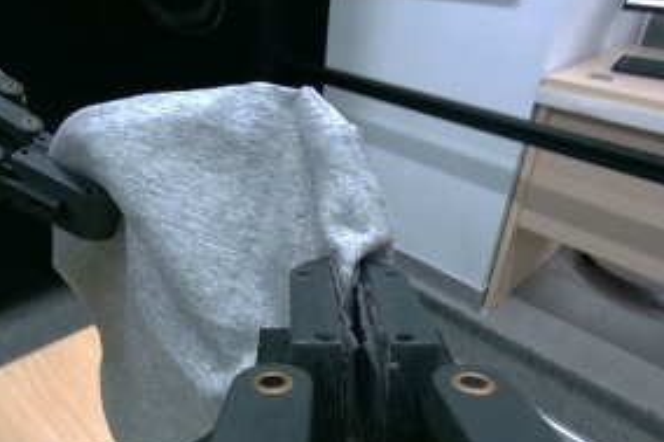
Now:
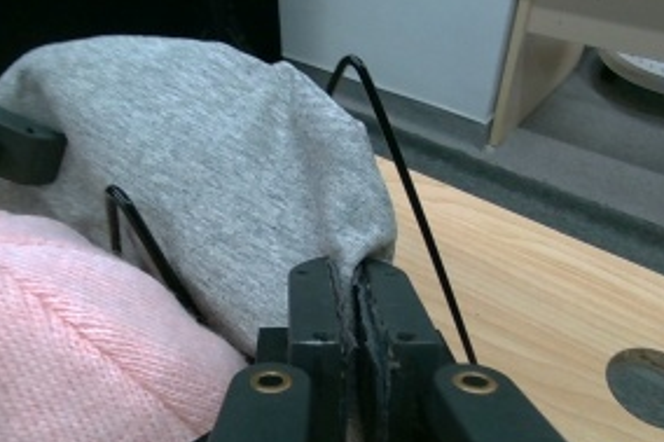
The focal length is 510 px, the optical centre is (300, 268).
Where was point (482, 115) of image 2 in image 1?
[479, 283]
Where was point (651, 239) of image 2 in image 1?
[619, 412]
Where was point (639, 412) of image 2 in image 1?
out of view
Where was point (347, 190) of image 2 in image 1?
moved
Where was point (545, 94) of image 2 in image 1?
[534, 269]
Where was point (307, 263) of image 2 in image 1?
moved
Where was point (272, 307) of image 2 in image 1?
out of view
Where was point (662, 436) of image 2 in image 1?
out of view
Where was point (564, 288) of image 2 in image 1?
out of view
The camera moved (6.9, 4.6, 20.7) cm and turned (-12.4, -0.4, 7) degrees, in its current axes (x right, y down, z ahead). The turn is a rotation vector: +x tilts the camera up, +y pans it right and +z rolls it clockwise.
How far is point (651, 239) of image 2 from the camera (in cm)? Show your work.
Same point in image 1: (619, 412)
Lens distortion: small
Corrected for the turn = (619, 412) rotated by (12.4, 0.4, -7) degrees = (623, 260)
Disparity in x = 623 − 651 = -28 px
Pixels from centre = 623 − 300 = 323 px
Depth = (focal length × move right − pixels from centre × move ahead) / disparity = (510 × 6.9 − 323 × 20.7) / (-28) = (3519 − 6686.1) / (-28) = -3167.1 / (-28) = 113.1 cm
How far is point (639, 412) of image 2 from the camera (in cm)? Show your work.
Same point in image 1: out of view, so can't triangulate
Depth ≈ 26.0 cm
